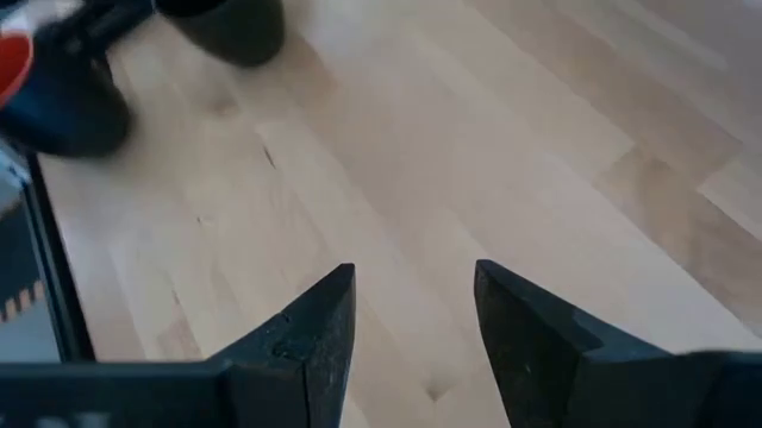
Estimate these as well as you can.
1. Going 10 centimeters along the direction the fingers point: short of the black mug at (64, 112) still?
Yes.
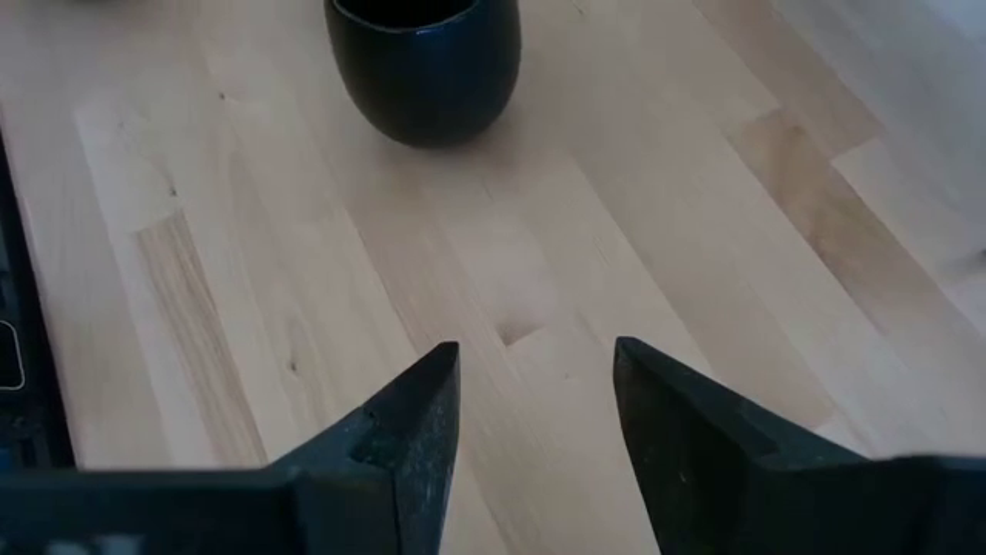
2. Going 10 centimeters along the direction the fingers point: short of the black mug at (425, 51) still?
Yes.
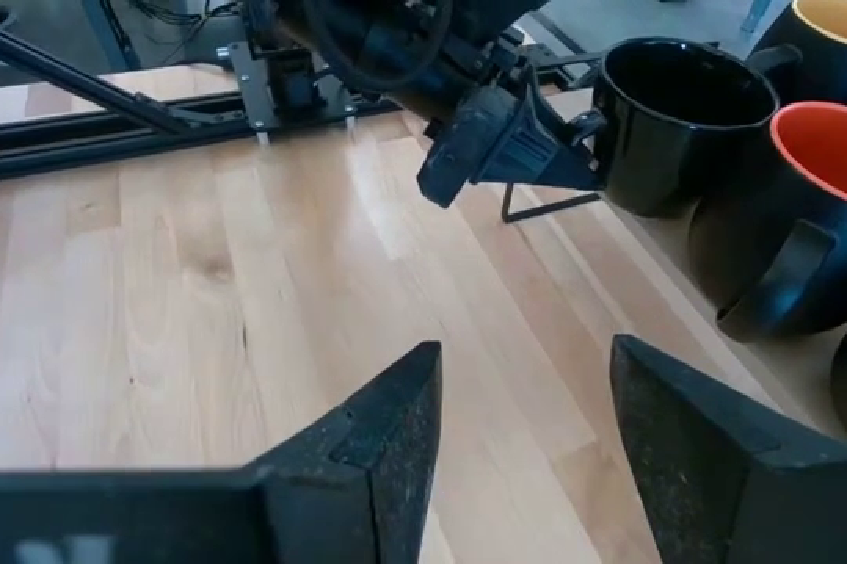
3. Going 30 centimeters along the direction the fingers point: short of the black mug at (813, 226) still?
No.
